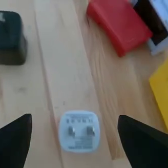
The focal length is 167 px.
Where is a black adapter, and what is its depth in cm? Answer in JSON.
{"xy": [2, 37], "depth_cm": 12.6}
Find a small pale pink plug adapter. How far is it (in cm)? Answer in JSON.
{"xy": [79, 131], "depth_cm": 11.9}
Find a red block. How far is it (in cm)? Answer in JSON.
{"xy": [118, 25], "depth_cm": 15.7}
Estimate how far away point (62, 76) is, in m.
0.16
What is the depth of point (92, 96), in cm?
16.0
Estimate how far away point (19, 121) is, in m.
0.09
